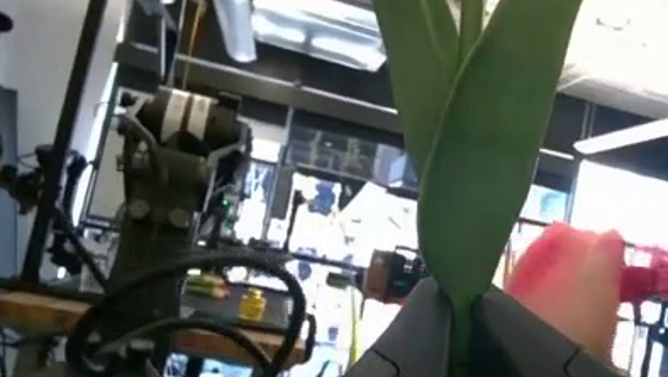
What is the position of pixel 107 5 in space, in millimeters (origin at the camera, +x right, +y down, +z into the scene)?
(-639, -522, 1708)

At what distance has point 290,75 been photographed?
4865 millimetres

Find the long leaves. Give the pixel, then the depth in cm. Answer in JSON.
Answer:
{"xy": [467, 116], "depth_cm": 9.8}

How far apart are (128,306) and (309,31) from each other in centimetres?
425.1

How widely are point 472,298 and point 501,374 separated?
2.2 cm

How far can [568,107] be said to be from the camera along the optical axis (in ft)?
15.380

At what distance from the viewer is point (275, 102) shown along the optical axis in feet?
16.008

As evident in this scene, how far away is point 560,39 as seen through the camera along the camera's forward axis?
0.096 metres

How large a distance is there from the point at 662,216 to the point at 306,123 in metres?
3.273

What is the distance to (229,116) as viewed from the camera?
0.445 meters

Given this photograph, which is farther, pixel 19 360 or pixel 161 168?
pixel 19 360

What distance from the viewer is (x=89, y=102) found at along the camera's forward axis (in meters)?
1.702

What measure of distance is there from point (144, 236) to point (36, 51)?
4366mm

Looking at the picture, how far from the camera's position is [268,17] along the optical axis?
14.037 feet

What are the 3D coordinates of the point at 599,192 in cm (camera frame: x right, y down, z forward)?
(236.5, 3.1, 462.0)

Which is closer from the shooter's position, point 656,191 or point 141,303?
point 141,303

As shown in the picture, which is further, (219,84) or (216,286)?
(219,84)

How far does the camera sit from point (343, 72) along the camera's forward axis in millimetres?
4868
